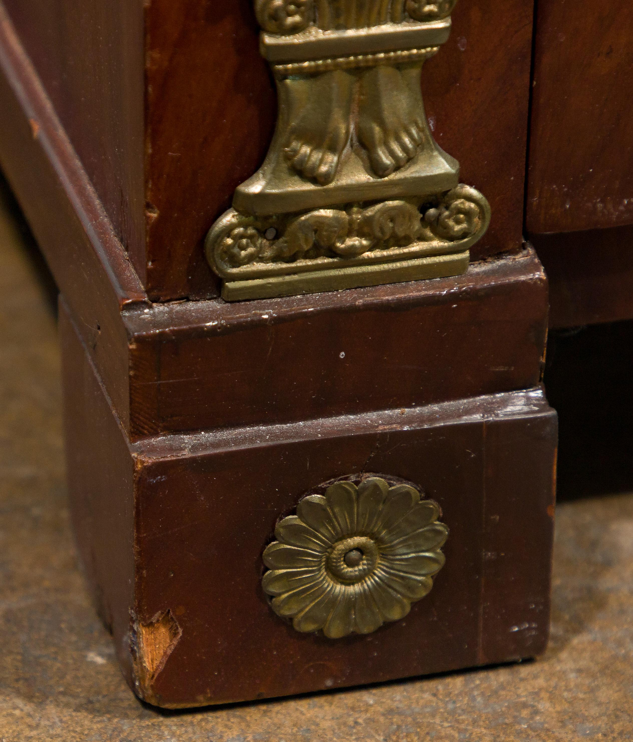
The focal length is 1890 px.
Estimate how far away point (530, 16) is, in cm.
47.1
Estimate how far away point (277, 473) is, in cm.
49.8
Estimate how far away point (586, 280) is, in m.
0.524
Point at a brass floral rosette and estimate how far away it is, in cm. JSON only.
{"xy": [354, 557], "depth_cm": 51.1}
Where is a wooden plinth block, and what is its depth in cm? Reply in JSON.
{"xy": [258, 478], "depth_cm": 49.7}
